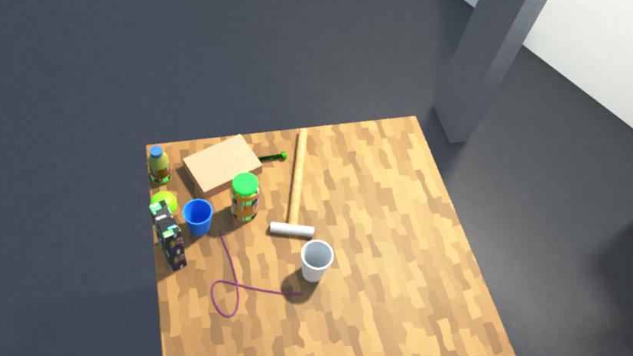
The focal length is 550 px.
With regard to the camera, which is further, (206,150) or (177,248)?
(206,150)

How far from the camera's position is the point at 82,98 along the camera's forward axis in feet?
8.650

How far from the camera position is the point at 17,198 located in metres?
2.301

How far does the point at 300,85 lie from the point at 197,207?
5.265ft

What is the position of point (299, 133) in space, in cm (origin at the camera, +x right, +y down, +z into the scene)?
(-4.9, -12.8, 156.8)

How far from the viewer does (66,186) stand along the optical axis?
92.87 inches

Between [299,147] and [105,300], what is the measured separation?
1.109 metres

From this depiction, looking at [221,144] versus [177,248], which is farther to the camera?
[221,144]

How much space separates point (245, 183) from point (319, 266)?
0.275 m

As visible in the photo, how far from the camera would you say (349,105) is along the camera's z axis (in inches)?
110.71

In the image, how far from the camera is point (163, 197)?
4.443 feet

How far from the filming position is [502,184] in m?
2.643

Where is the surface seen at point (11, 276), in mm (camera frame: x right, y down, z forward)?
(-1184, 385, 2112)

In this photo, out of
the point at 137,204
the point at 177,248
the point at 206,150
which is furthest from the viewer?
the point at 137,204

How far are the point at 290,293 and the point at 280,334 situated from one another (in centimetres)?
10.1

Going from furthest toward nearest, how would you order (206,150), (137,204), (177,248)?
(137,204), (206,150), (177,248)

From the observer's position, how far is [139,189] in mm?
2395

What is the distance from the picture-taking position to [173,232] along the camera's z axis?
1.175m

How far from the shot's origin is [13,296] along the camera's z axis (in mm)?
2072

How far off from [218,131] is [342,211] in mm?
1313

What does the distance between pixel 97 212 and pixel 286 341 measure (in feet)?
4.525

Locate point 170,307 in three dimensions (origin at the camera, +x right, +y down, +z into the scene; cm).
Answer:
(-33.7, 30.0, 126.4)
